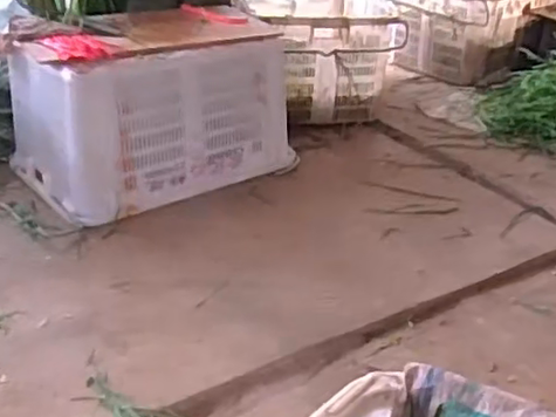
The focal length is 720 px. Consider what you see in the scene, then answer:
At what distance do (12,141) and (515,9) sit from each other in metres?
1.86

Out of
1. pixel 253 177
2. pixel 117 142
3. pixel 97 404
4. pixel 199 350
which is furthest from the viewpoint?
pixel 253 177

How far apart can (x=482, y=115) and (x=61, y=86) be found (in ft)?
4.70

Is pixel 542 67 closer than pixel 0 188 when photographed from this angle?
No

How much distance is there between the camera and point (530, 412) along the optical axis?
0.66 m

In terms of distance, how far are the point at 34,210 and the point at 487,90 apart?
1.64m

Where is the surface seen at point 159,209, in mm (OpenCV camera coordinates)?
(-279, 2, 1721)

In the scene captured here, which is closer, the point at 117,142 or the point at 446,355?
the point at 446,355

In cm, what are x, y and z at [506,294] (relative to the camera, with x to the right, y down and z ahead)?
(49.7, 18.7, 153.2)

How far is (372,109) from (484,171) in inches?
17.31

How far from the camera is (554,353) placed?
134.5 cm

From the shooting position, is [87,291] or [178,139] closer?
[87,291]

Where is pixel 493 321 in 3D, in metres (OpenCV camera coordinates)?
(0.438, 0.230, 1.433)

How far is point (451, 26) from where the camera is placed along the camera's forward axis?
8.473 feet

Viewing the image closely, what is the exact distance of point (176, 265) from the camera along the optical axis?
152.0 cm

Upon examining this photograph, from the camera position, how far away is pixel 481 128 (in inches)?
92.23

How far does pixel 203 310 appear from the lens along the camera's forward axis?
138.3 cm

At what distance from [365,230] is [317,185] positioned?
0.27 meters

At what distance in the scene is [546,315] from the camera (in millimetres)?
1462

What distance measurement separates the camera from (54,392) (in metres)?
1.19

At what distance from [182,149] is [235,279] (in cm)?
43.0

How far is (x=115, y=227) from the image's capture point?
1610mm

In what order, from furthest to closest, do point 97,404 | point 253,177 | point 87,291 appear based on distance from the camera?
point 253,177 → point 87,291 → point 97,404
